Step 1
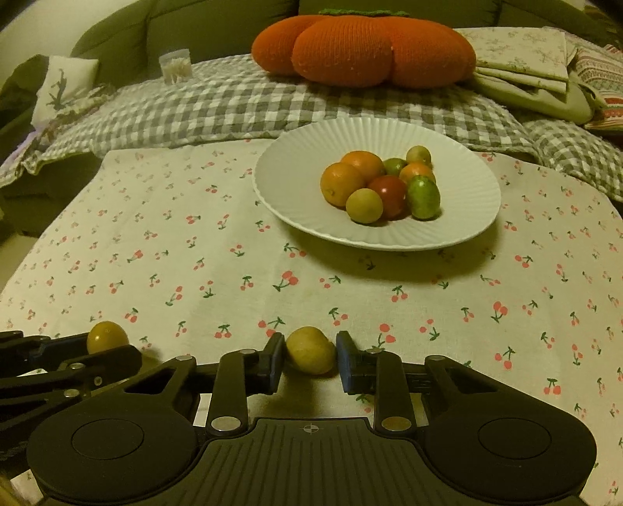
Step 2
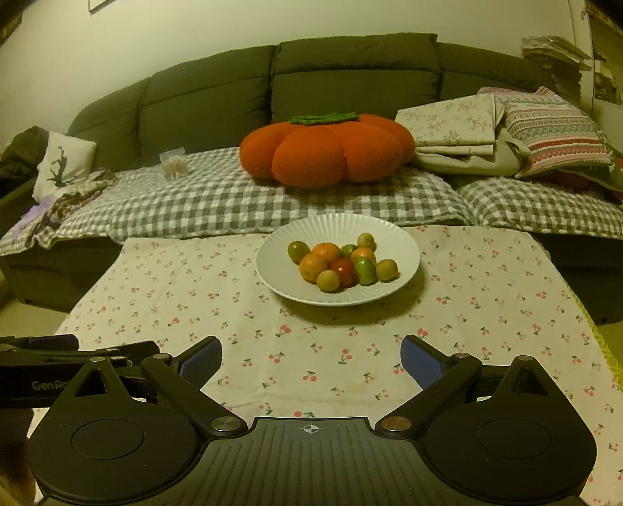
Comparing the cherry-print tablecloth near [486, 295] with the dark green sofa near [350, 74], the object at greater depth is the dark green sofa.
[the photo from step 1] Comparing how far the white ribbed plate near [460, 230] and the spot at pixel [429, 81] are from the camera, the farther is the spot at pixel [429, 81].
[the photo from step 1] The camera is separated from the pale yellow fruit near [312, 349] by 13.0 cm.
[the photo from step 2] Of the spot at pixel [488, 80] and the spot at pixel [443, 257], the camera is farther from the spot at pixel [488, 80].
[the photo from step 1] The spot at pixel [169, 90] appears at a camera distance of 41.1 cm.
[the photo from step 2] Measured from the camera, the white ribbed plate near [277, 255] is 39.9 cm away.
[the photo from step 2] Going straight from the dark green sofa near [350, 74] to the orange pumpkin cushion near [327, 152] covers 58.5 cm.
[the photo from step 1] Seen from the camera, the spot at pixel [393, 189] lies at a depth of 21.5 cm.
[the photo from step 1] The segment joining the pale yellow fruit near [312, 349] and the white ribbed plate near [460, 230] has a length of 12.9 cm.
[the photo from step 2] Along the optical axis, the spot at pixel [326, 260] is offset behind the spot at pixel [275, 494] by 32.6 cm.
